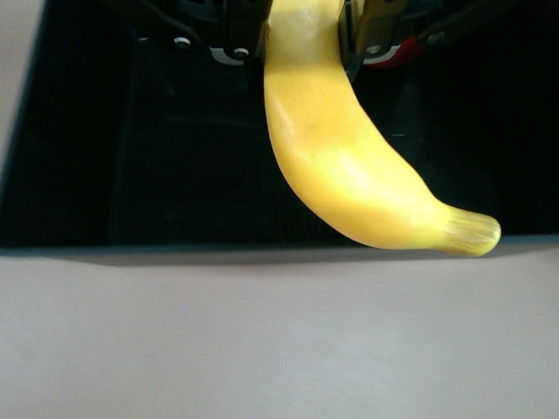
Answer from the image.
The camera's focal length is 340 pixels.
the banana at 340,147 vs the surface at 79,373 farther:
the surface at 79,373
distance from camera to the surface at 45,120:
22.1 cm
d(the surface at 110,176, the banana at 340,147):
22.5 cm
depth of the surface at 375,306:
24.3 cm
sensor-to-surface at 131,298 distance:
25.3 cm
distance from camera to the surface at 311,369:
23.2 cm
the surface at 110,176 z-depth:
27.9 cm
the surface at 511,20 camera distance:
23.8 cm
